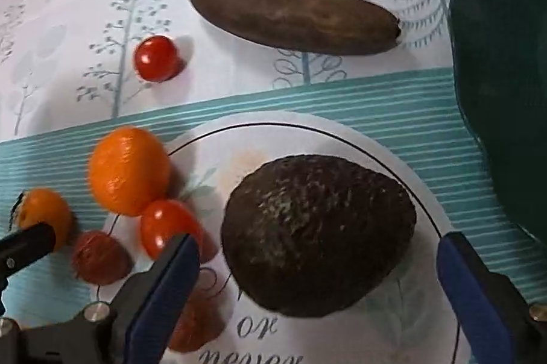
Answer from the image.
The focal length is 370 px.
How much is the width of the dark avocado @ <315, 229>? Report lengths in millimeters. The dark avocado @ <315, 229> measures 62 mm across.
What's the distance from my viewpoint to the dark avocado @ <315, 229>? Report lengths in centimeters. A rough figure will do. From the viewpoint of this photo, the dark avocado @ <315, 229> is 11 cm away.
